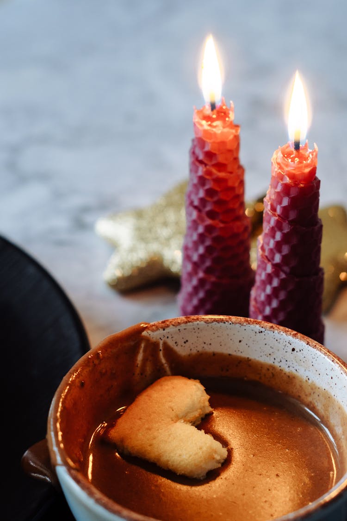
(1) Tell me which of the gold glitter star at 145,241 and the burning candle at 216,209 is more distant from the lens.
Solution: the gold glitter star
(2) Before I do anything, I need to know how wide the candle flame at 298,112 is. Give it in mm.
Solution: about 7 mm
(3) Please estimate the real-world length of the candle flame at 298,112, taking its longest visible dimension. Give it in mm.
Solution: about 27 mm
